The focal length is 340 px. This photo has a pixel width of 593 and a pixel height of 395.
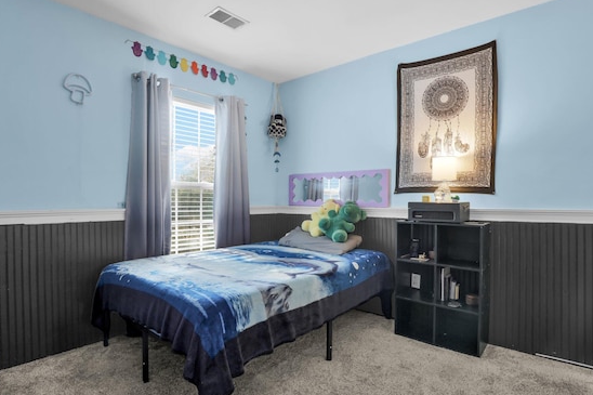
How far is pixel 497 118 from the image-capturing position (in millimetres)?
2785

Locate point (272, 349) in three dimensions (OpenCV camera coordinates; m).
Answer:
(-0.14, 0.86, 1.89)

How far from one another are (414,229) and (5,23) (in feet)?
11.5

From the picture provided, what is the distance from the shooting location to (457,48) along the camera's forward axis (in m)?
3.00

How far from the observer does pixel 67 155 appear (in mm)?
2505

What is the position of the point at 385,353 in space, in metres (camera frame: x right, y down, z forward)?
(0.66, 1.16, 2.51)

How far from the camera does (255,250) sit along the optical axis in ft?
10.4

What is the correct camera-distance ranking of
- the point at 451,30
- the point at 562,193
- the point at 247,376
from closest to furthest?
the point at 247,376 < the point at 562,193 < the point at 451,30

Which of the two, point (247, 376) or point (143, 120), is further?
point (143, 120)

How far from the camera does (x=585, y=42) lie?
2443mm

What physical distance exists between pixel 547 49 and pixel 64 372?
13.4 feet

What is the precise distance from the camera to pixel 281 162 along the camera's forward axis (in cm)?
428

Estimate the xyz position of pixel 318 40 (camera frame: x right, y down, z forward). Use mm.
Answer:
(203, -1461, 3153)

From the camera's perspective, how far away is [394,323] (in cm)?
310

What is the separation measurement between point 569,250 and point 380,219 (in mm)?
1493

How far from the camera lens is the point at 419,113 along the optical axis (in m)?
3.20

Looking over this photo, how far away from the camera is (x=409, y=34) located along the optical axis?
10.0 feet

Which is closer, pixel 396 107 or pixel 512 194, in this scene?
pixel 512 194

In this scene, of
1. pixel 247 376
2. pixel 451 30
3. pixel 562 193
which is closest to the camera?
pixel 247 376

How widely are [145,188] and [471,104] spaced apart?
287 centimetres

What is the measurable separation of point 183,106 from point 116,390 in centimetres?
248

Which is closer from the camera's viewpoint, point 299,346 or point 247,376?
point 247,376

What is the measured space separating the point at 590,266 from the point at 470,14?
6.82 ft
